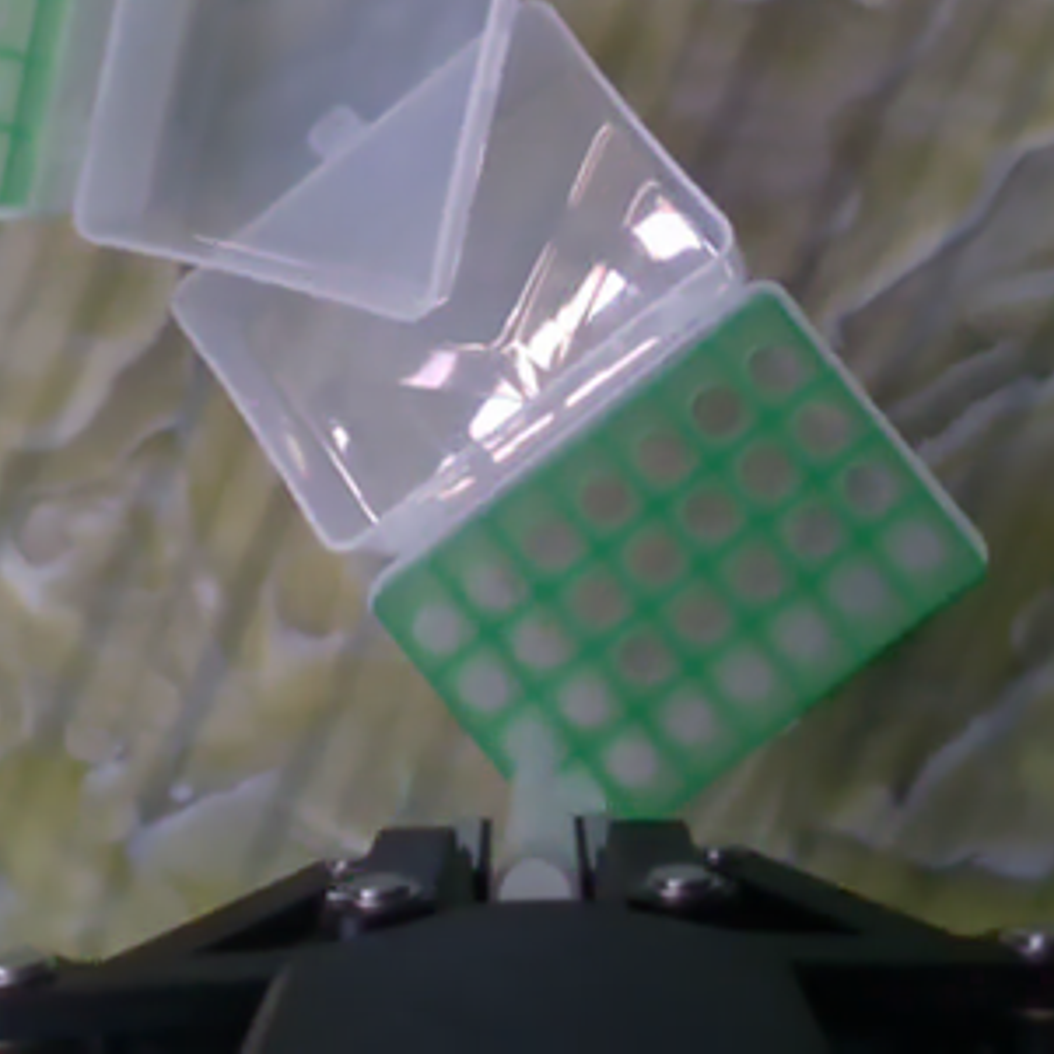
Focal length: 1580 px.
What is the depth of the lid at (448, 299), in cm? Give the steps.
Actual size ≈ 15.0 cm
Endpoints: (267, 447), (650, 136)
Size in pixels = √((650 − 267)² + (447 − 136)²) = 493 px
Depth = focal length × actual size / size in pixels = 1580 × 15.0 / 493 = 48.1 cm
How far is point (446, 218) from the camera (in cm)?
39.7
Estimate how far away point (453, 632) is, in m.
0.38
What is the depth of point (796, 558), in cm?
37.1
